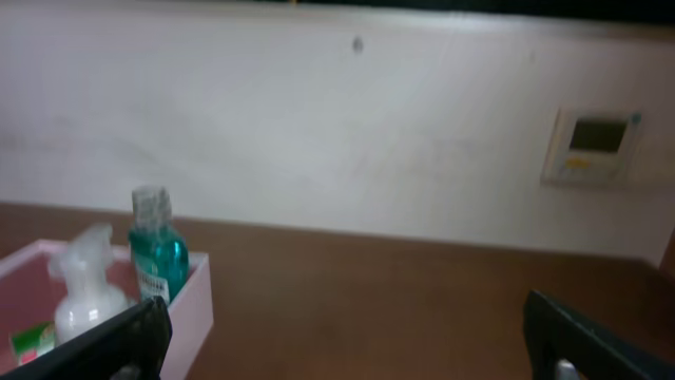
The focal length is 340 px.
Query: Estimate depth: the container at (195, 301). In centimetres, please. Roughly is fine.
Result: 35 centimetres
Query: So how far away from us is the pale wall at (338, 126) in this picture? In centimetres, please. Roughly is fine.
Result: 59 centimetres
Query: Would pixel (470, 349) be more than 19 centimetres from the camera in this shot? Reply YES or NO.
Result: YES
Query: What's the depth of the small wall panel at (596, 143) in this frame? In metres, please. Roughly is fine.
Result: 0.56 metres
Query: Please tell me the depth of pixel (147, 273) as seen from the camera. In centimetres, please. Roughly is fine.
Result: 34 centimetres
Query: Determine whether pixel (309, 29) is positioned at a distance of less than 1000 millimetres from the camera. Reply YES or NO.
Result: YES
